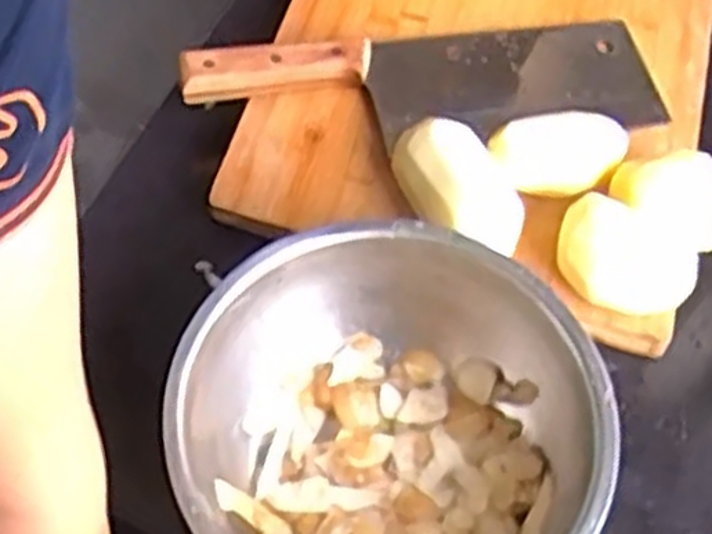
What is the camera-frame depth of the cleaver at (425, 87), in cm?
59.6
